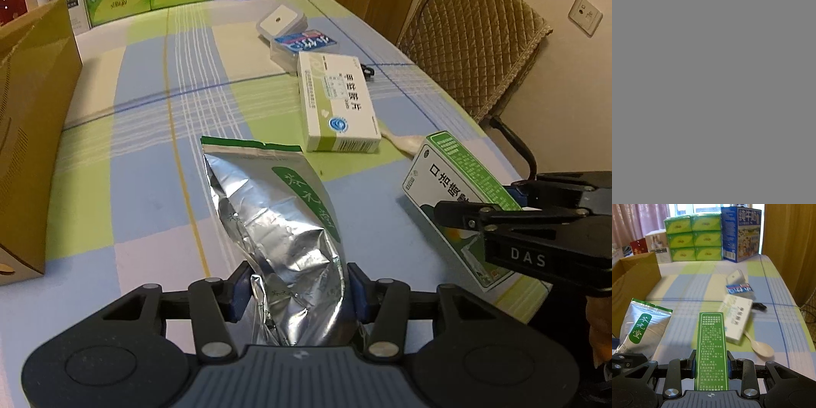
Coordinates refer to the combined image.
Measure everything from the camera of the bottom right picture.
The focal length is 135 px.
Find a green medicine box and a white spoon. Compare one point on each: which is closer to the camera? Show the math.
Green medicine box: at (712, 349), depth ≈ 11.8 cm
White spoon: at (760, 348), depth ≈ 27.7 cm
Compare the depths: 11.8 < 27.7
Closer to the camera: green medicine box
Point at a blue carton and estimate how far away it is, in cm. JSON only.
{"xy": [741, 232], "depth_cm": 50.1}
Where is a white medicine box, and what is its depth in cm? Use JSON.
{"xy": [736, 319], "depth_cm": 30.5}
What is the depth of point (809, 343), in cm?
27.6
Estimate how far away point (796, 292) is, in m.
0.83
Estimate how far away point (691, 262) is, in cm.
62.3
